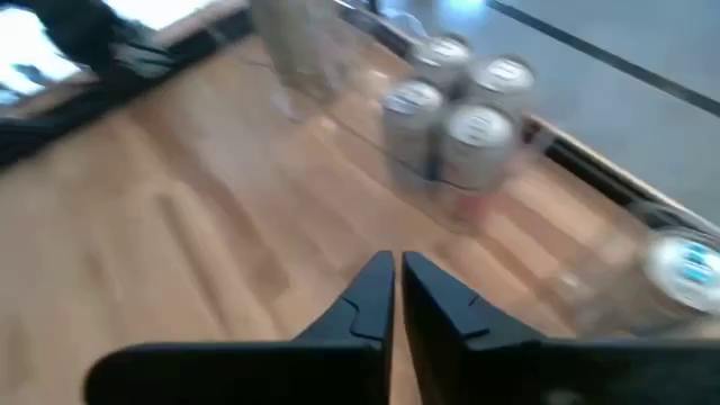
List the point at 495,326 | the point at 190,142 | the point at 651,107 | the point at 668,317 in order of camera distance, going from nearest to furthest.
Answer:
the point at 495,326
the point at 668,317
the point at 190,142
the point at 651,107

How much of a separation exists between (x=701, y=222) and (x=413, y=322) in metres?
0.410

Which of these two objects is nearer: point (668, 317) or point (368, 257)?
point (668, 317)

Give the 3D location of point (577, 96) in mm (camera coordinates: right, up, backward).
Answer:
(904, 460, -1557)

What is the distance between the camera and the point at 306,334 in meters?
0.061

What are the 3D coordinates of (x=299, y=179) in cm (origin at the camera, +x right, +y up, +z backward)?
(-8.5, 3.0, -46.2)

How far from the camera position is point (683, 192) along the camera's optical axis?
4.175 feet

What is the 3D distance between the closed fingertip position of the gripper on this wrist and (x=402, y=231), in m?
0.298

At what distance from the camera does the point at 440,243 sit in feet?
1.288

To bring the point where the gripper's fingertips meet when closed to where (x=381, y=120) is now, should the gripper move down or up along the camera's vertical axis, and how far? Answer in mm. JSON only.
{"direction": "up", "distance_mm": 96}

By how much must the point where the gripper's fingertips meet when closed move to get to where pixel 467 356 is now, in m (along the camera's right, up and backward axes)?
(0.005, -0.005, 0.052)

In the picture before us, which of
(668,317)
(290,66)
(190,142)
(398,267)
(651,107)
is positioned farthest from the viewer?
(651,107)

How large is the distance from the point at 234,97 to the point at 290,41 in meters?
0.160

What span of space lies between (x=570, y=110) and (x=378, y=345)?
174.4 centimetres

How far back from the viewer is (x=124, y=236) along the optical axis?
45.2cm

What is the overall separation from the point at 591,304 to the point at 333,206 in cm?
28.2

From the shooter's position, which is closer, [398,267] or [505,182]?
[398,267]

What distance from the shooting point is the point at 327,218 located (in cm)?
42.7

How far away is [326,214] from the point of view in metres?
0.430

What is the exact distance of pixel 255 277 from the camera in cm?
40.1

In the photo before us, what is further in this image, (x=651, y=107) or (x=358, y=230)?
(x=651, y=107)

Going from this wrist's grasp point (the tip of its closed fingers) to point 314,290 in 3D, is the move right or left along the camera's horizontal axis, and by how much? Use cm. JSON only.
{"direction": "left", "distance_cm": 6.6}

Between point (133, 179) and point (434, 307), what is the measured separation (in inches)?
21.54

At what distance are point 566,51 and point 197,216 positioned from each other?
1.847 m

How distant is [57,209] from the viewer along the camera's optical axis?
0.491 m

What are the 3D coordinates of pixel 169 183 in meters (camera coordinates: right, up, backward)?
(-0.266, 0.026, -0.488)

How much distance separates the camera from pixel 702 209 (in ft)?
4.045
